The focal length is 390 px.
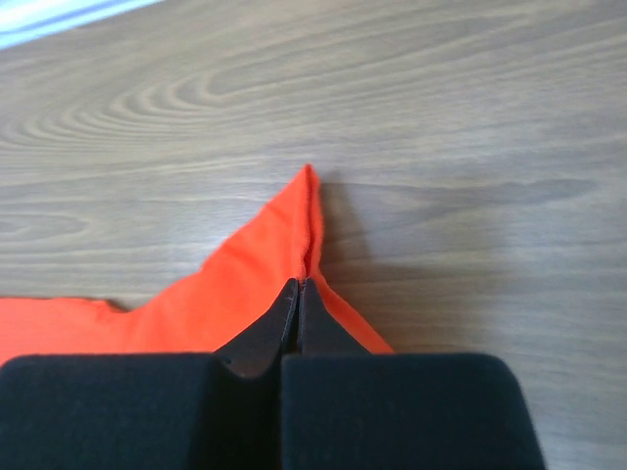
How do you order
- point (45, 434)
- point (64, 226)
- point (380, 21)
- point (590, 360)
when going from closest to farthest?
point (45, 434) < point (590, 360) < point (380, 21) < point (64, 226)

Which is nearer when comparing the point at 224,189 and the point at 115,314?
the point at 224,189

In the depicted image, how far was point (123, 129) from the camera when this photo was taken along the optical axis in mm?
245

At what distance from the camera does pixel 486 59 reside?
168 millimetres

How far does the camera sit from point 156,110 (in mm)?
236

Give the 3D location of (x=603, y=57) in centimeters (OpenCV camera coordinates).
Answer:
(11.6, -7.2, 15.3)

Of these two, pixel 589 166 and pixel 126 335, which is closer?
pixel 589 166

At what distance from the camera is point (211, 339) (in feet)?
0.685

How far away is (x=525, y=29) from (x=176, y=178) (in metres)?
0.193

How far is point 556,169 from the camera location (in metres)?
0.159

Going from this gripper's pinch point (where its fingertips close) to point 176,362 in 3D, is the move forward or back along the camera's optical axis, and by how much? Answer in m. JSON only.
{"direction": "back", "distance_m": 0.115}

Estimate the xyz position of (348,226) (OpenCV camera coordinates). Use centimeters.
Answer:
(1.6, -0.5, 19.1)

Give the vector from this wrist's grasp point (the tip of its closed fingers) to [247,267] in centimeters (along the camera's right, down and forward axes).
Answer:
(-3.0, -0.4, 5.2)

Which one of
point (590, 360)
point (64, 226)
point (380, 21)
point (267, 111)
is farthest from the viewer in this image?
point (64, 226)

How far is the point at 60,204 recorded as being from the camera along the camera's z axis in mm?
267

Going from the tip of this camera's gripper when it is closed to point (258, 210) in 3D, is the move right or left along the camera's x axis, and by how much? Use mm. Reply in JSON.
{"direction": "left", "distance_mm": 25}

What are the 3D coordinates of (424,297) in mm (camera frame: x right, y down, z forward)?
(50, 28, 178)

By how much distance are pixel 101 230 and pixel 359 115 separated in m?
0.184

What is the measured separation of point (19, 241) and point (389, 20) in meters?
0.296

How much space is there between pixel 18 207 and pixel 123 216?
107 millimetres

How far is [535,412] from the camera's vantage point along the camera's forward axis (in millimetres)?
161

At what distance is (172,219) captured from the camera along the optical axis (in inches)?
9.08

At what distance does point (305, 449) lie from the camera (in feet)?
0.095

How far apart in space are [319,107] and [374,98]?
28 mm

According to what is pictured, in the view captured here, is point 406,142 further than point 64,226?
No

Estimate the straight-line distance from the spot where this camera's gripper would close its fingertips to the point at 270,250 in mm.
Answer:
50

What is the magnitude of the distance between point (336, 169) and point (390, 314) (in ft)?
0.249
